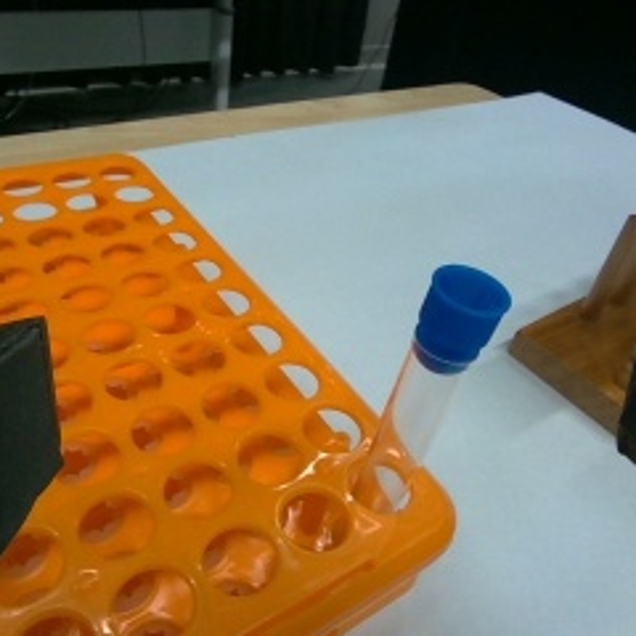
If the blue cap at pixel (465,306) is the target, which direction of camera turn would correct the aim, right or left?
=> right
To bring the orange rack at pixel (200,531) to the middle of the view, should the viewport pan right or left?
=> left
Someone sharing the camera's viewpoint is told to glance toward the orange rack at pixel (200,531). With 12 o'clock straight ahead, should they glance nearer 9 o'clock or 3 o'clock?
=> 9 o'clock
